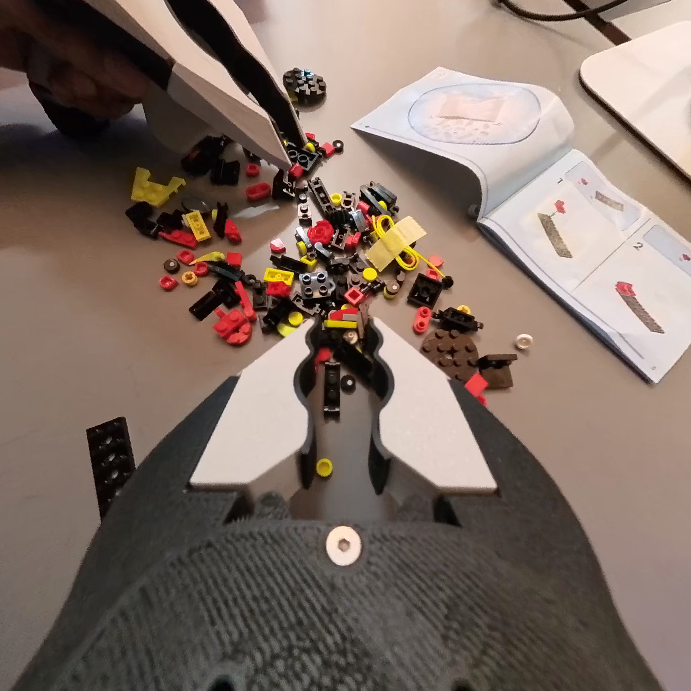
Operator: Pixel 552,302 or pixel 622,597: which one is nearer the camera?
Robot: pixel 622,597
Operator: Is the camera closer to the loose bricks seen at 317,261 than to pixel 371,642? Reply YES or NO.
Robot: NO
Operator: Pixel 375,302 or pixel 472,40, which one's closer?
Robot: pixel 375,302
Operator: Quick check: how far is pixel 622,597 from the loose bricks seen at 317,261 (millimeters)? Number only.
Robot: 220
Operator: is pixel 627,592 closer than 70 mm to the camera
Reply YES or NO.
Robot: NO
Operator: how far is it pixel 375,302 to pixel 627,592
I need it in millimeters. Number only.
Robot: 179
